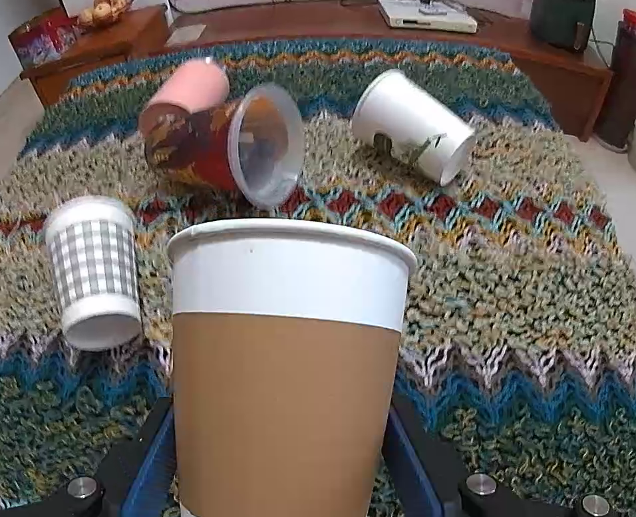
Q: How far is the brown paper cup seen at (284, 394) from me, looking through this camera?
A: 8.2 cm.
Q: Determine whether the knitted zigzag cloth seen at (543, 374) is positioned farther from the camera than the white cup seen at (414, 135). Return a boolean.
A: False
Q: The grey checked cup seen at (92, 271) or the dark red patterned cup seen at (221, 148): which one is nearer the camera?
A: The grey checked cup.
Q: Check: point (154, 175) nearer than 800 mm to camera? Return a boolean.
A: True
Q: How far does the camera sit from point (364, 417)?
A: 8.8 cm.
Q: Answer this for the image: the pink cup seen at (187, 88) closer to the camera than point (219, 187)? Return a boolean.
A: False
